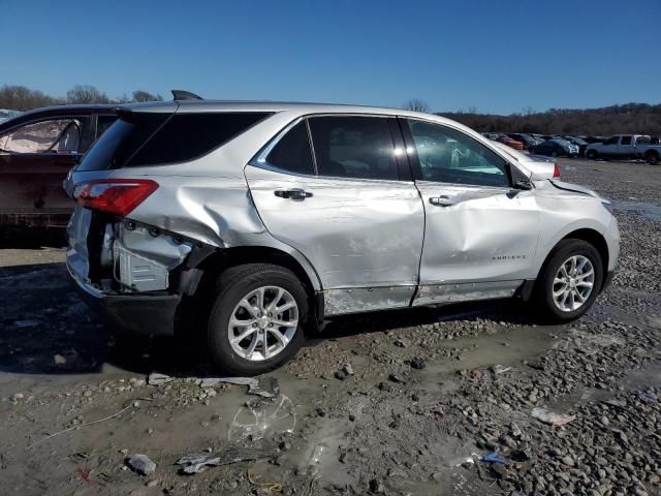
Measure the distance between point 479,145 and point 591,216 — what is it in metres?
1.23

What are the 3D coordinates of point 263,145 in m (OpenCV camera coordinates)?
(-0.44, -0.68, 3.80)

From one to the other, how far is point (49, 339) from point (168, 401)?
1.51 meters

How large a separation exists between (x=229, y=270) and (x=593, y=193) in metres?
3.40

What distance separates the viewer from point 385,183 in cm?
412

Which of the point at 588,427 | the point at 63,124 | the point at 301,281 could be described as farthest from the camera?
the point at 63,124

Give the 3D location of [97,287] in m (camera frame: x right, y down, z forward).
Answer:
(-1.47, 0.25, 3.61)

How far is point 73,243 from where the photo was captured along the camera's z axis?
402cm

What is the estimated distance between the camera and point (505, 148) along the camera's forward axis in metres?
4.80

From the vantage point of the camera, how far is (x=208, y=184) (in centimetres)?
358

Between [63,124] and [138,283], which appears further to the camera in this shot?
[63,124]

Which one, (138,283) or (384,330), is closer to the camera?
(138,283)

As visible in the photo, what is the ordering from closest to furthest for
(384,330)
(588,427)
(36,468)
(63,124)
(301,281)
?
(36,468)
(588,427)
(301,281)
(384,330)
(63,124)

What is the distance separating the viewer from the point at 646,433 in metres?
3.29

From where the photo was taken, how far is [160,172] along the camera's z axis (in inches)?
139

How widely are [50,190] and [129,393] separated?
14.1ft

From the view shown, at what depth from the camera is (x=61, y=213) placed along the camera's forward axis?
7.02 metres

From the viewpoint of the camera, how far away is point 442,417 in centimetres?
342

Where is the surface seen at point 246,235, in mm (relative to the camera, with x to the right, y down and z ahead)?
(-535, -82, 3631)

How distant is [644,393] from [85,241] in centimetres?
382

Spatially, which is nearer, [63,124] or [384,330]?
[384,330]

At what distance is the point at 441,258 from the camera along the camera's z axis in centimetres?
434

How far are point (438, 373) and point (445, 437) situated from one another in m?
0.86
